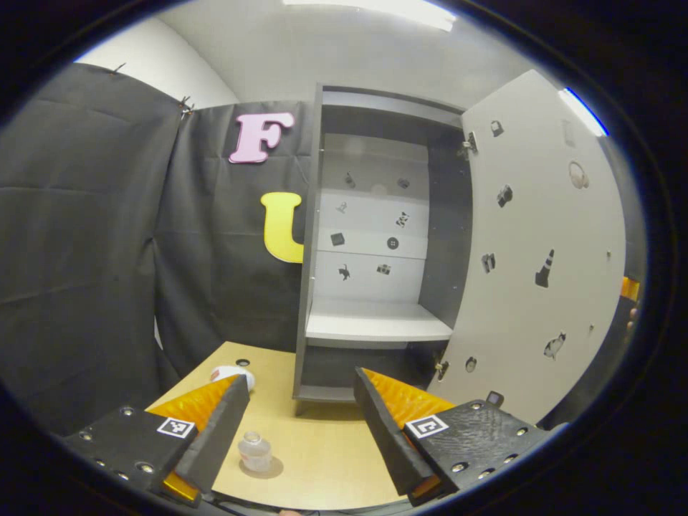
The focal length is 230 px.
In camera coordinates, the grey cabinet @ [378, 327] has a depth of 52.0 centimetres.
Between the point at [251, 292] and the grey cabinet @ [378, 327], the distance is 60.3 centimetres.
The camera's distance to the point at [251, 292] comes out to 89.4 centimetres.
